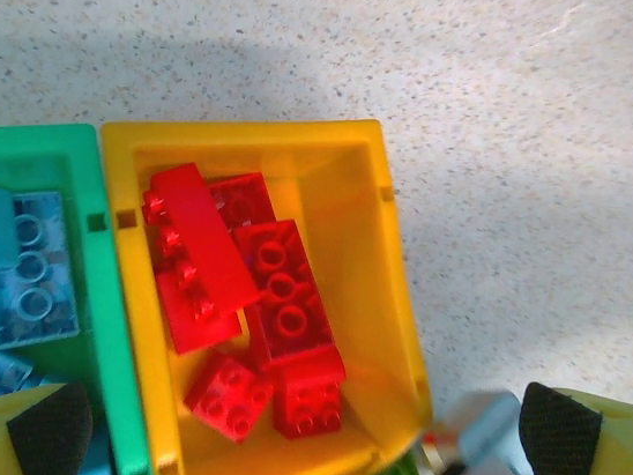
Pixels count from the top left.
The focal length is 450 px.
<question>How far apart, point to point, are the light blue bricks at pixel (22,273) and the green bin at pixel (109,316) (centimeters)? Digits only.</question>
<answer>6.8</answer>
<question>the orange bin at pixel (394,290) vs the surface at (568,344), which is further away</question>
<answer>surface at (568,344)</answer>
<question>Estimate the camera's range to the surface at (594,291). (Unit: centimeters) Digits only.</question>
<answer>38.2</answer>
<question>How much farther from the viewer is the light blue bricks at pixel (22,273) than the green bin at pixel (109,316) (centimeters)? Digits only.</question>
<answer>3.7</answer>
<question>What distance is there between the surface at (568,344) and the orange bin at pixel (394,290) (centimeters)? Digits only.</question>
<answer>23.9</answer>
